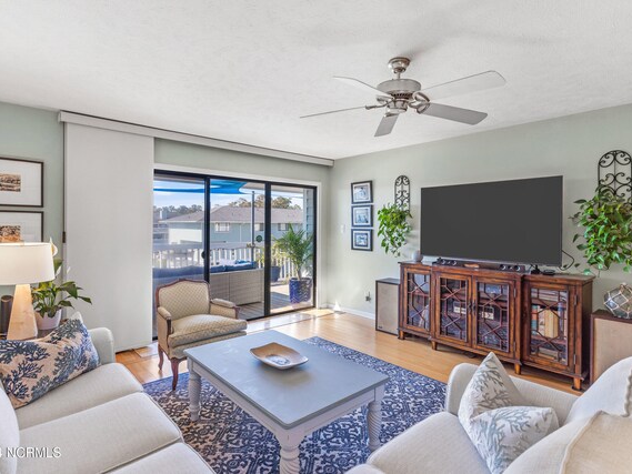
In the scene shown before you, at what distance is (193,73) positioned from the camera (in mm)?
2500

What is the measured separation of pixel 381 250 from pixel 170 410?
3323 mm

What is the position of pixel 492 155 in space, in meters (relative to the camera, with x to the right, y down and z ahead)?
(1.94, -0.89, 3.91)

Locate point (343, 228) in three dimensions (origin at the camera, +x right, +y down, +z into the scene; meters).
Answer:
(0.43, -0.14, 5.58)

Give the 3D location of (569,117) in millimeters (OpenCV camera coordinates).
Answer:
(2407, -1141, 3372)

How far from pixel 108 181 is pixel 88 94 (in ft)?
3.22

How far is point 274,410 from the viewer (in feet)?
5.77

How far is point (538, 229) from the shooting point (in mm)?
3323

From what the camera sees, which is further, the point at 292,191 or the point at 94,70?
the point at 292,191

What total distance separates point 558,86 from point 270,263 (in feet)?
12.8

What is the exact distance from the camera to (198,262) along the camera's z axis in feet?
14.8

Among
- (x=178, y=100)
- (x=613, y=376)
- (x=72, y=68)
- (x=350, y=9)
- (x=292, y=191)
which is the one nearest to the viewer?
(x=613, y=376)

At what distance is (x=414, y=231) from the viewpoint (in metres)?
4.61

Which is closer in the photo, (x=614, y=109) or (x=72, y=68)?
(x=72, y=68)

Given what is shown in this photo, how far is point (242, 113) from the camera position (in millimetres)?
3343

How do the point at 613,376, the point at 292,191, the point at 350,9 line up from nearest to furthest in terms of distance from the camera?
1. the point at 613,376
2. the point at 350,9
3. the point at 292,191

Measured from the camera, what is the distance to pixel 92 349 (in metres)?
2.20

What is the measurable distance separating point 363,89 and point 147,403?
206 cm

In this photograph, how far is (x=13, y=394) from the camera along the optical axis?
1.76m

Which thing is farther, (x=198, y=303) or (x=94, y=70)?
(x=198, y=303)

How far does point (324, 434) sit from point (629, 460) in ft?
6.07

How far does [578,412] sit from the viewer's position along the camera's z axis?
130cm

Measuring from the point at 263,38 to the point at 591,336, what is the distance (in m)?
3.34
